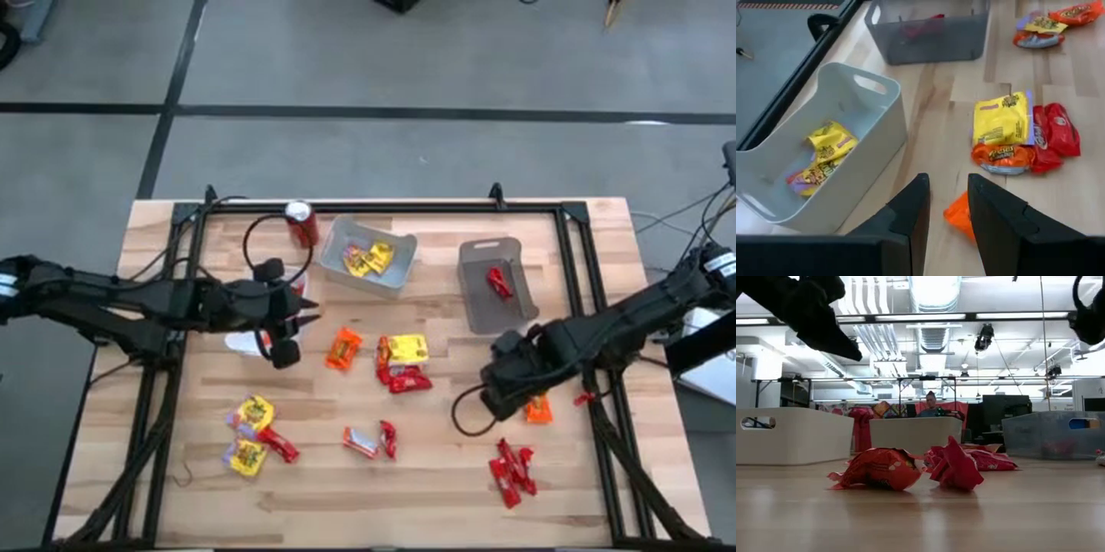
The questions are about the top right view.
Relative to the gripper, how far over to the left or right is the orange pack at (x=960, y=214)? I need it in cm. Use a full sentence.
The lateral move that lines the hand up with the orange pack at (x=960, y=214) is 2.4 cm right.
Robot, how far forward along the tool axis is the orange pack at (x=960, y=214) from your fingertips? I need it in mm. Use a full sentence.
For the fingertips to be even with the orange pack at (x=960, y=214), the arm must advance 112 mm.
